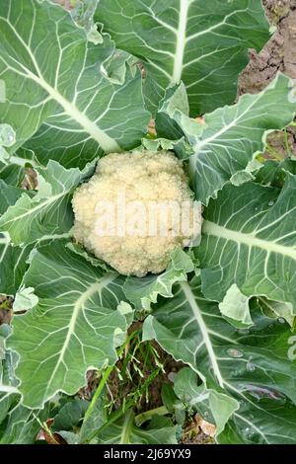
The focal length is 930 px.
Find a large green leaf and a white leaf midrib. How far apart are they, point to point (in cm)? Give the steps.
Large green leaf: pixel (66, 324), depth: about 107.2 cm
White leaf midrib: pixel (75, 317), depth: about 108.4 cm
Offset in the image plane: about 1.2 cm
Depth offset = 108.4 - 107.2 = 1.2 cm
Total distance = sqrt(offset in the image plane^2 + depth offset^2) = sqrt(1.2^2 + 1.2^2) = 1.7 cm
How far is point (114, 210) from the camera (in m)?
1.121
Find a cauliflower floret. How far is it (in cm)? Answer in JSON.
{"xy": [136, 211], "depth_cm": 111.3}
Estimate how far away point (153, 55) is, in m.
1.117
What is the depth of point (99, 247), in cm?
114.6
